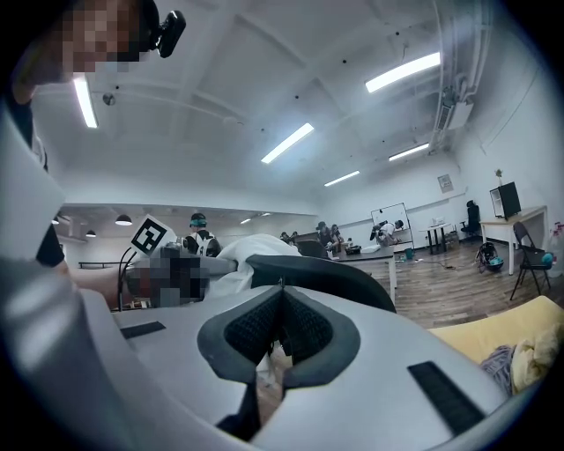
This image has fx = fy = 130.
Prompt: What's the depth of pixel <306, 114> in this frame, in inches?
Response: ~98.0 in

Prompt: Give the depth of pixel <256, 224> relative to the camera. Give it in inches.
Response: ~264.1 in

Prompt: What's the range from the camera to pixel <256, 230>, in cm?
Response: ~668.0 cm

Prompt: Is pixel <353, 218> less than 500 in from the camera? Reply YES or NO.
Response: YES

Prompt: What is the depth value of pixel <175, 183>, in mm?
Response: ~2881 mm

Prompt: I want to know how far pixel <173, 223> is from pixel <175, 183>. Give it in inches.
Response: ~174.8 in

